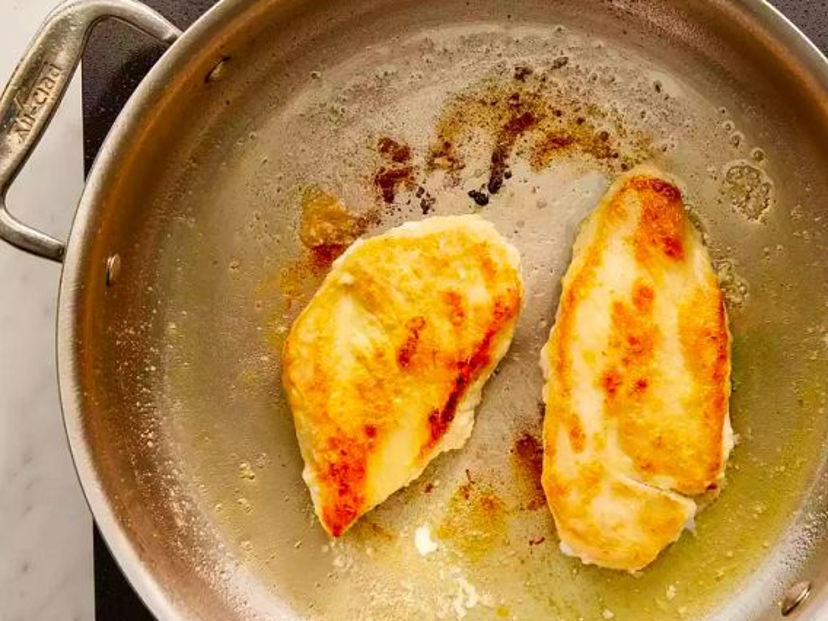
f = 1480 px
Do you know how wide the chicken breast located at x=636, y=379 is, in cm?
7.2 cm
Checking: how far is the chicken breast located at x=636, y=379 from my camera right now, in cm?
56.6 cm
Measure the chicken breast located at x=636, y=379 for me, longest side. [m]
0.153 m
